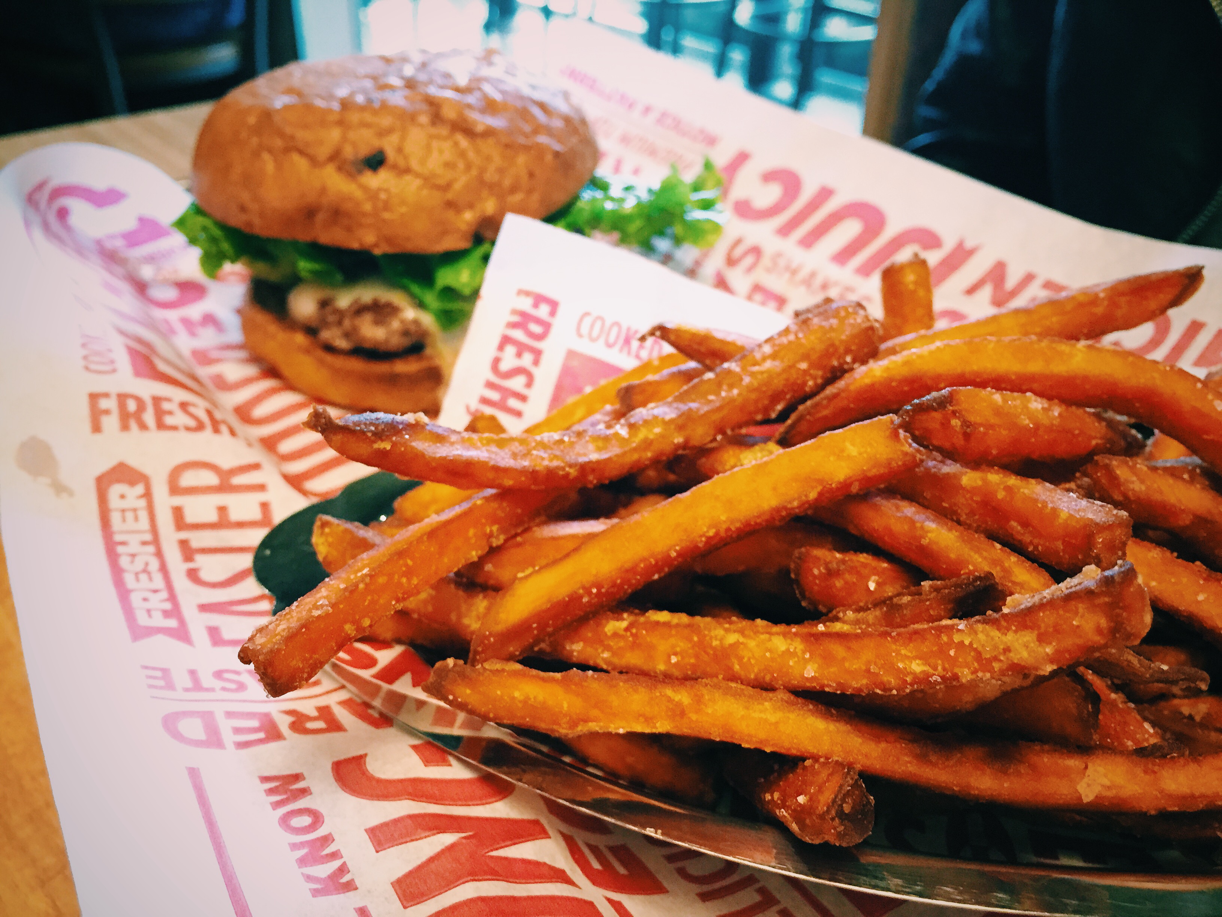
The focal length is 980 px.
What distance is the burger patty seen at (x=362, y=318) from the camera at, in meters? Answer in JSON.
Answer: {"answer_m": 0.265}
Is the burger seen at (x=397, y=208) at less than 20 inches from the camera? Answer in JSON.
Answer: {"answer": true}
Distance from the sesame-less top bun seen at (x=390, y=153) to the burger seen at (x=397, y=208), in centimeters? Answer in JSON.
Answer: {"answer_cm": 1.4}
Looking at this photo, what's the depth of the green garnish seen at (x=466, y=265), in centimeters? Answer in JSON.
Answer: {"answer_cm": 25.9}
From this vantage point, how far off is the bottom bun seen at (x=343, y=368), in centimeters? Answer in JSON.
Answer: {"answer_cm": 26.3}
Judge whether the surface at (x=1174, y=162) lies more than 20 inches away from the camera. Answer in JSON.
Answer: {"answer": false}
